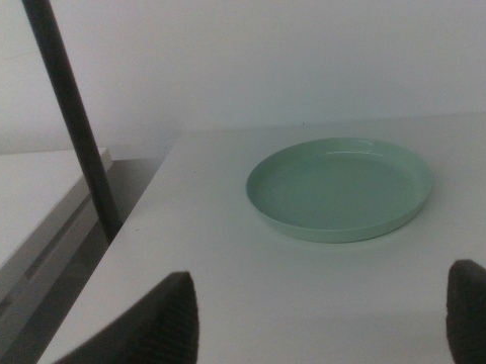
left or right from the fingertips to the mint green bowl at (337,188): right
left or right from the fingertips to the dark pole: left
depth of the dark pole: 42.5 cm
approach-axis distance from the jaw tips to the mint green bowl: 35.2 cm
